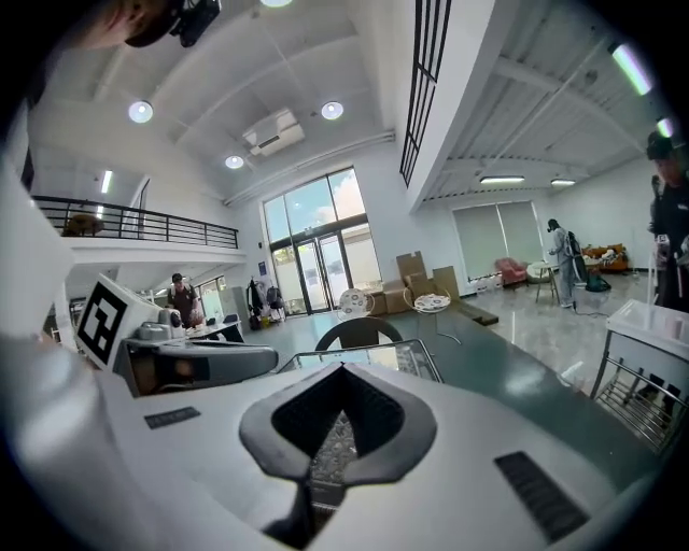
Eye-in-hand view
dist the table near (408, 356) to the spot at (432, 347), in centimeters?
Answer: 129 centimeters.
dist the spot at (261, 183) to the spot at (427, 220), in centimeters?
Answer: 475 centimeters.
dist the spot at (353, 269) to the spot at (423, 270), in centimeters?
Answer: 183 centimeters.
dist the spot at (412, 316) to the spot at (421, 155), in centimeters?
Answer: 269 centimeters.
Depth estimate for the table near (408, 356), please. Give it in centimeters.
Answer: 55 centimeters.
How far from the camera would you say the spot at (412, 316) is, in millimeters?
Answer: 2640 millimeters.
